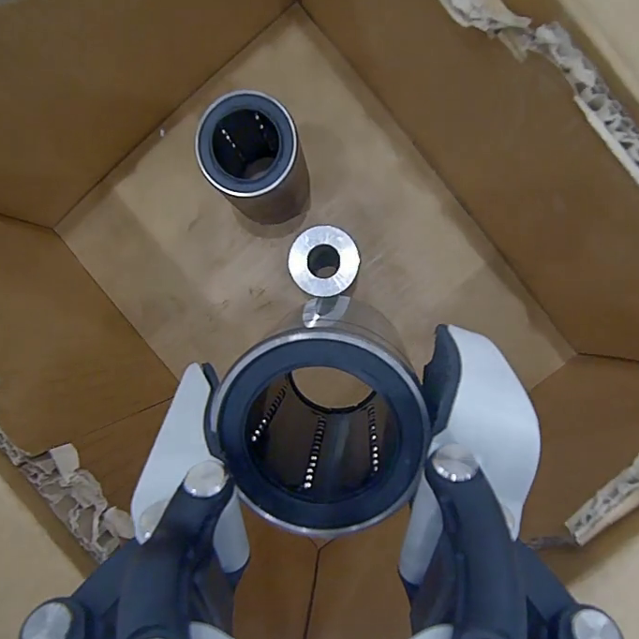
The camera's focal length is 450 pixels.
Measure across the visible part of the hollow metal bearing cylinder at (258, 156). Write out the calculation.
Physical span ≈ 4.9 cm
Endpoints: (203, 173), (299, 144)
Apparent span = √((299 - 203)² + (173 - 144)²) = 100 px
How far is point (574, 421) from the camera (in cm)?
21.9
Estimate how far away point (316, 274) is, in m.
0.25
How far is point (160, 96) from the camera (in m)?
0.26
